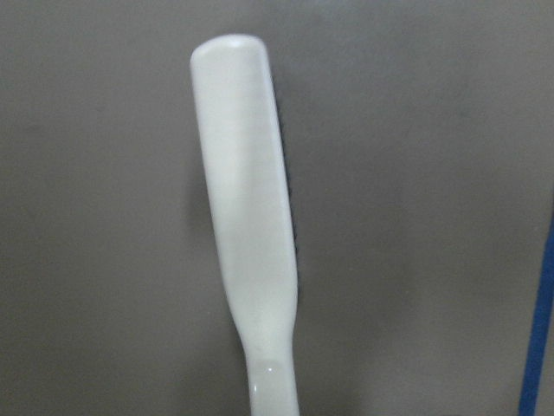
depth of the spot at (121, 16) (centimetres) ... 25
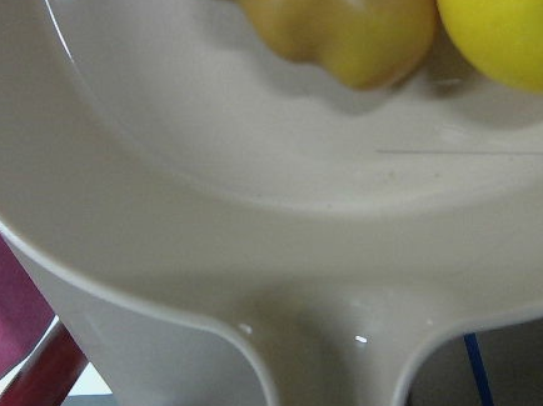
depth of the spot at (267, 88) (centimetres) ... 18
